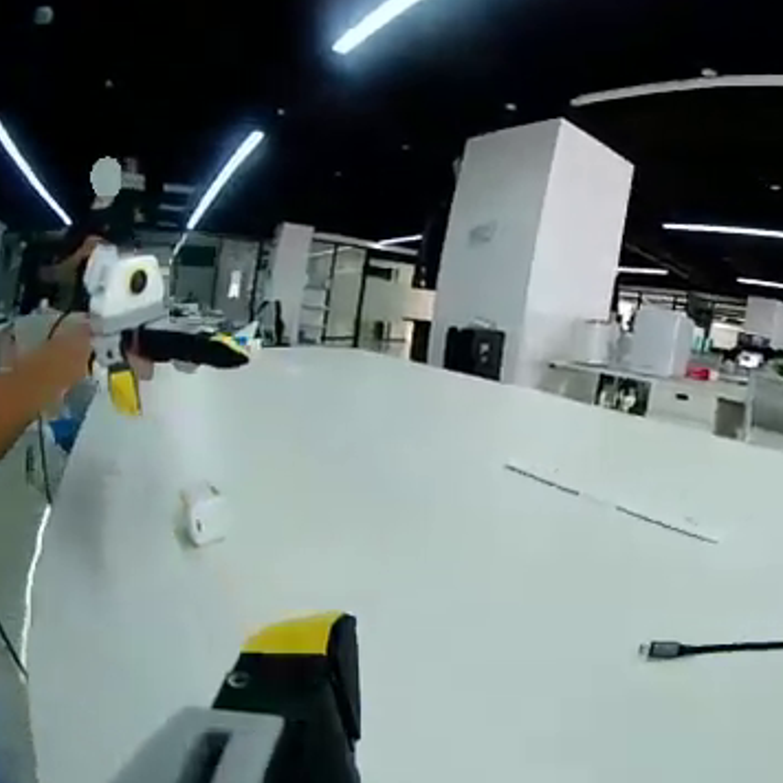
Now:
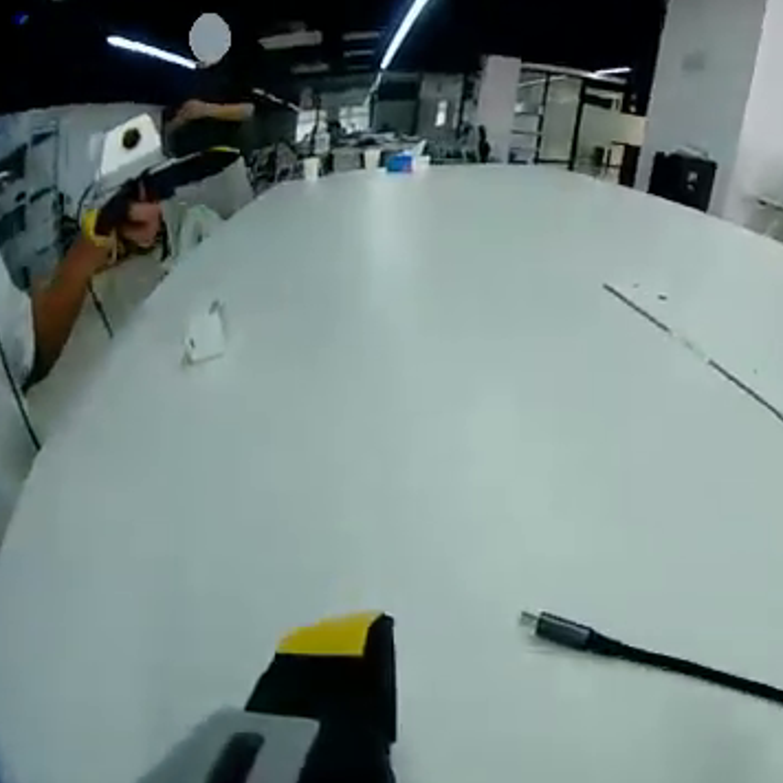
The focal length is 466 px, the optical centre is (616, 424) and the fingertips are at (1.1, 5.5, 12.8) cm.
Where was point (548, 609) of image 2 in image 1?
[654, 639]
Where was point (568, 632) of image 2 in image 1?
[668, 650]
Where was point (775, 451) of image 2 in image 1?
[684, 554]
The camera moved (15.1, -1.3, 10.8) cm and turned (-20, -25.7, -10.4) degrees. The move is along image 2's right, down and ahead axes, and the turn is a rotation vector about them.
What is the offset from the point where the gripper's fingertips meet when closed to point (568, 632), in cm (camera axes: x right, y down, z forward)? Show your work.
In image 1: (668, 650)
Lens distortion: significant, but it mostly cancels in the depth
Corrected for the turn = (668, 650) rotated by (20, 25.7, 10.4) degrees = (857, 513)
Disparity in x = 857 - 568 = 289 px
Pixels from centre = 857 - 616 = 241 px
Depth = (focal length · move right - pixels from centre · move ahead) / disparity = (466 · 15.1 - 241 · 10.8) / 289 = (7036.6 - 2602.8) / 289 = 4433.8 / 289 = 15.3 cm
Right of the camera ≈ -1.7 cm
Down from the camera ≈ 7.4 cm
Offset = (right, down, depth) - fingertips = (-1.7, 7.4, 15.3) - (1.1, 5.5, 12.8) = (-2.8, 1.9, 2.5) cm
Between the fingers? no
